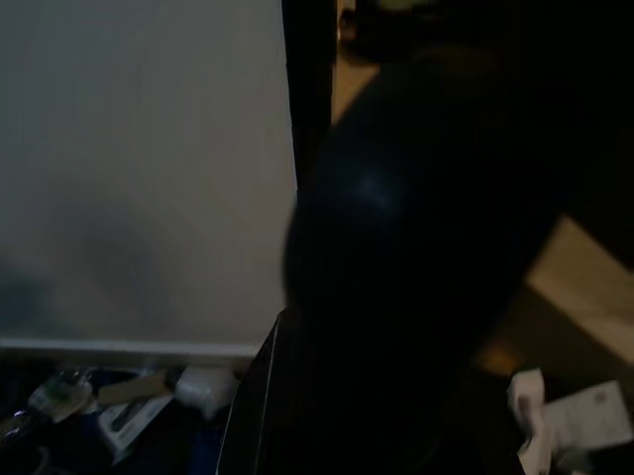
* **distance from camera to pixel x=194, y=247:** 18.3 in
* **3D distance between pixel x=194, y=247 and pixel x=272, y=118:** 7.9 in
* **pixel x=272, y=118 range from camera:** 13.2 in
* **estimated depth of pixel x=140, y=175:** 15.3 in
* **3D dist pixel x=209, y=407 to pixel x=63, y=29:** 21.5 in
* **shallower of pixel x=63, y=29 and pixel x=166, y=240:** pixel x=63, y=29
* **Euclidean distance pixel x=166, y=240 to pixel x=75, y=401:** 15.6 in
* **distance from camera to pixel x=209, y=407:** 25.0 in
